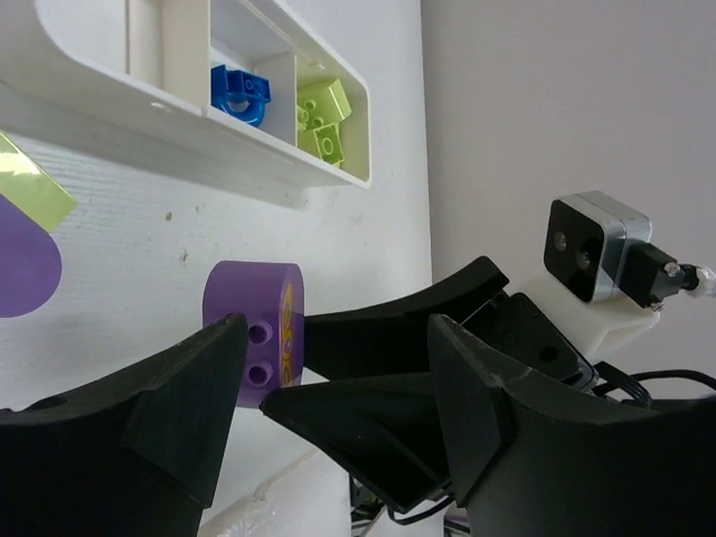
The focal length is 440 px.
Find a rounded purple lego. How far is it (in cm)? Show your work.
Pixel: (264, 291)
Edges: (253, 262), (253, 406)
Size in pixels = 406 - 262 = 144 px
Real size ~ 5.7 cm
Depth = focal length * real size / size in pixels = 440 * 5.7 / 144 = 17.4 cm
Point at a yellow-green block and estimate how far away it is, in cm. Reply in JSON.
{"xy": [28, 187], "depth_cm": 16.8}
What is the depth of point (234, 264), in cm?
17.6
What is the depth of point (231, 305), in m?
0.17
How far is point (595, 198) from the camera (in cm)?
20.7
